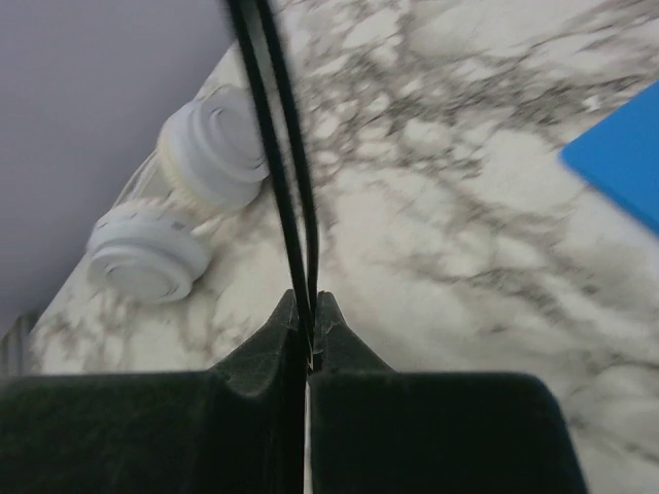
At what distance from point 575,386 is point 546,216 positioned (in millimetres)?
68

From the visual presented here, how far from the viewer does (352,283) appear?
0.21 m

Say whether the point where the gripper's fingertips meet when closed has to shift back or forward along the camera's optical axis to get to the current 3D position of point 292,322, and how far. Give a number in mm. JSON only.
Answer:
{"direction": "back", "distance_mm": 40}

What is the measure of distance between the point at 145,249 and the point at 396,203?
16.6cm

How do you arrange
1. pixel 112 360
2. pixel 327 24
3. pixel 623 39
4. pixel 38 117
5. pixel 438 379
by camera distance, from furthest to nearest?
1. pixel 38 117
2. pixel 327 24
3. pixel 112 360
4. pixel 623 39
5. pixel 438 379

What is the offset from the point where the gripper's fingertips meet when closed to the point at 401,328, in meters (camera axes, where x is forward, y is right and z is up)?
(0.036, 0.037, -0.017)

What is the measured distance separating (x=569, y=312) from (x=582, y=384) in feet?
0.08

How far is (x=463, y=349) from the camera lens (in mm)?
164

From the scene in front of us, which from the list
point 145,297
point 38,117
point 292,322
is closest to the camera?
point 292,322

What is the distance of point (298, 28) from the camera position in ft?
1.30

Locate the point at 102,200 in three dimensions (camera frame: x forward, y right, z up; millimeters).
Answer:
(543, -313, 68)

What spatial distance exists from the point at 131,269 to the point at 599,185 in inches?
10.37

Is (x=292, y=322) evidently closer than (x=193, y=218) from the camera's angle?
Yes

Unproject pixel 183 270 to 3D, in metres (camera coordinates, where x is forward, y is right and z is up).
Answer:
(0.284, -0.105, -0.014)

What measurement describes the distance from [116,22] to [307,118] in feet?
1.13

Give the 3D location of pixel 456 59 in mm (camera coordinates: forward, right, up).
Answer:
(242, 75, 115)

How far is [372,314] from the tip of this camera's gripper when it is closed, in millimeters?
57

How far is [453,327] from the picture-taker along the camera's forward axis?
171 millimetres

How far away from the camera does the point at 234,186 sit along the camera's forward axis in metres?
0.28

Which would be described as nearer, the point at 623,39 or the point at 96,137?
the point at 623,39

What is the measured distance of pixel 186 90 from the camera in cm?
55.6

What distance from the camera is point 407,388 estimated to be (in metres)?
0.03

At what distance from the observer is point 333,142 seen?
0.28m

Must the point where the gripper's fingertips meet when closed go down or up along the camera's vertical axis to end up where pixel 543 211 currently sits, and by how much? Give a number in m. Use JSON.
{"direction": "up", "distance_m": 0.036}

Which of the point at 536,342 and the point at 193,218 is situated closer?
the point at 536,342

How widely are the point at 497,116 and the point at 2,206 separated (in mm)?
560

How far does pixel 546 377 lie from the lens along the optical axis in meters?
0.14
